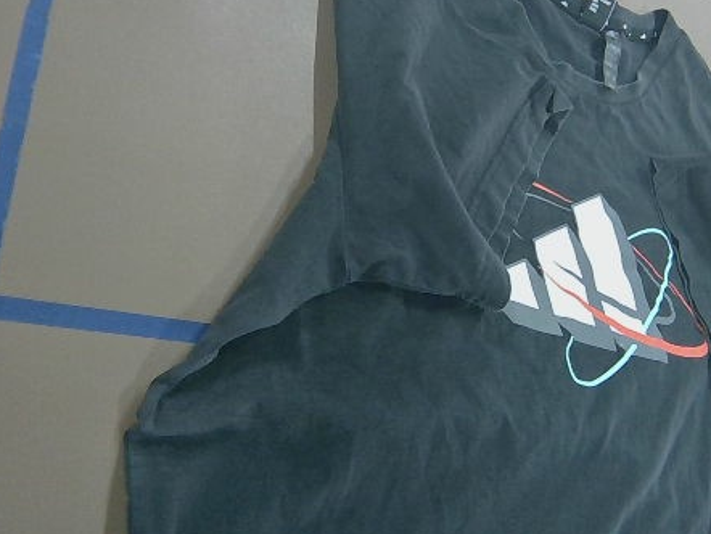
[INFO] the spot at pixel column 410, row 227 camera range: 41.0 cm
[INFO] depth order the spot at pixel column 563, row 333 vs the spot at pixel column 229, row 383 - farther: the spot at pixel column 563, row 333
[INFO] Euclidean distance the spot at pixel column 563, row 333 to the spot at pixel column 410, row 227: 13.9 cm
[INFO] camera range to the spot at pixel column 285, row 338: 37.2 cm
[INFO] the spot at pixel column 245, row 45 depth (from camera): 40.5 cm
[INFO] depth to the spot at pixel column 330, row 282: 38.9 cm
